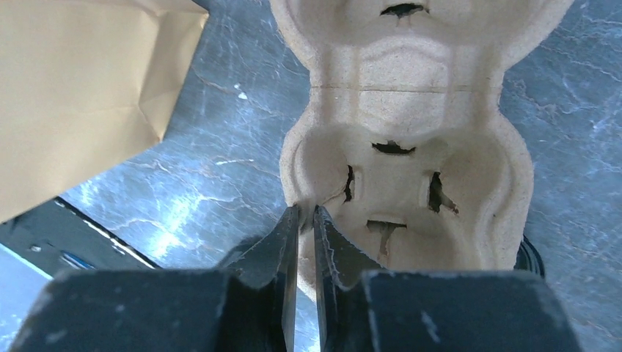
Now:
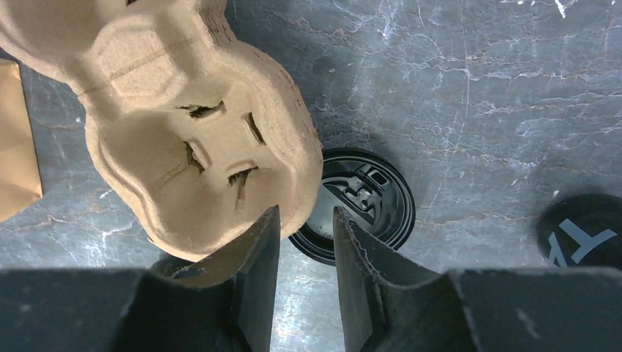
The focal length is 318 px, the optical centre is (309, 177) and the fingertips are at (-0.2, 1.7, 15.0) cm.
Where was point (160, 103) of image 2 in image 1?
[390, 133]
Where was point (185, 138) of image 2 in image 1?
[351, 163]
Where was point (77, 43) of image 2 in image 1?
[329, 32]
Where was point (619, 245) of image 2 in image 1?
out of view
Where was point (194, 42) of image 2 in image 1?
[462, 91]
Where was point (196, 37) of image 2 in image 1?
[471, 88]
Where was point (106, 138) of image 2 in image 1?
[307, 139]
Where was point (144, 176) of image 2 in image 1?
[317, 191]
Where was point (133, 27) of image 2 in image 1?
[424, 51]
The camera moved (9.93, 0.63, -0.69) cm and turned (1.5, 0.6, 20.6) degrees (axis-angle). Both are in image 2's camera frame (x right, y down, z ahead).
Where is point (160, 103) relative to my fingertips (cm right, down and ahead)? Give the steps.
Match in image 1: (390, 133)
Lens distortion: small
Without the rotation = (390, 133) rotated by (-1.5, -0.6, -20.6) degrees = (367, 116)
Parallax in x = 367 - 160 = 207 px
Pixels from centre = 367 - 309 = 58 px
Depth = (focal length · move right - pixels from centre · move ahead) / parallax = (318 · 9.93 - 58 · (-0.69)) / 207 = (3157.74 - (-40.02)) / 207 = 3197.76 / 207 = 15.4 cm
Right of the camera = (x - centre x) · depth / focal length = (160 - 309) · 15.4 / 318 = -7.2 cm
Down from the camera = (y - centre y) · depth / focal length = (103 - 177) · 15.4 / 318 = -3.6 cm
Offset = (right, down, depth) - fingertips = (-7.2, -3.6, 15.4) - (-0.2, 1.7, 15.0) = (-7.0, -5.3, 0.4) cm
Would the fingertips close on that exact spot? no
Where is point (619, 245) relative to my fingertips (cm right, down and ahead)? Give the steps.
Match in image 1: out of view, so can't triangulate
Estimated depth ≈ 17.9 cm
Right of the camera ≈ 17.6 cm
Down from the camera ≈ 3.9 cm
Offset = (right, down, depth) - fingertips = (17.6, 3.9, 17.9) - (-0.2, 1.7, 15.0) = (17.8, 2.2, 2.9) cm
Would the fingertips close on that exact spot? no
